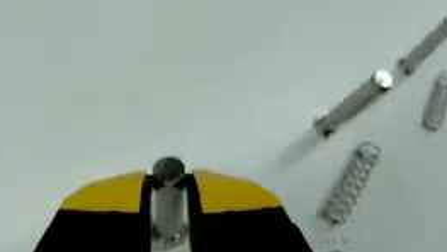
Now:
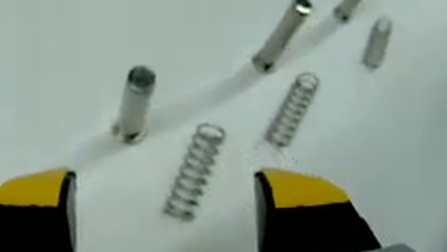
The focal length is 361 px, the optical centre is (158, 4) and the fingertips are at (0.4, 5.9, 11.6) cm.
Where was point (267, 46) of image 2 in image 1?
[333, 114]
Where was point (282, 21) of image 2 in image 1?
[355, 92]
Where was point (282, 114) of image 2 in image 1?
[340, 188]
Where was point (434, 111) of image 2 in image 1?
out of view
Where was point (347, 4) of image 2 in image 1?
[413, 58]
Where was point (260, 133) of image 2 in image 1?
[316, 208]
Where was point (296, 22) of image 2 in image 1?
[371, 96]
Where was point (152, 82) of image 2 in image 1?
[182, 177]
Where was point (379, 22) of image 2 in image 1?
[441, 77]
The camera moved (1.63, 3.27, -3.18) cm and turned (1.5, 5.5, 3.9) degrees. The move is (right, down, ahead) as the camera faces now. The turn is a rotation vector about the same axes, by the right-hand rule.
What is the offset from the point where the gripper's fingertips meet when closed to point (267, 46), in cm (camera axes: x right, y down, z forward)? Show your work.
Match in image 1: (333, 114)
Lens distortion: too large to triangulate
Depth by eye ≈ 21.5 cm
Right of the camera ≈ 6.7 cm
Down from the camera ≈ 2.6 cm
Offset = (right, down, depth) - fingertips = (6.7, 2.6, 21.5) - (0.4, 5.9, 11.6) = (6.3, -3.3, 9.9) cm
Between the fingers? no
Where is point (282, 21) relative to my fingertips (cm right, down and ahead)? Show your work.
Match in image 1: (355, 92)
Lens distortion: too large to triangulate
Depth by eye ≈ 19.8 cm
Right of the camera ≈ 7.1 cm
Down from the camera ≈ 1.0 cm
Offset = (right, down, depth) - fingertips = (7.1, 1.0, 19.8) - (0.4, 5.9, 11.6) = (6.7, -4.9, 8.2) cm
Between the fingers? no
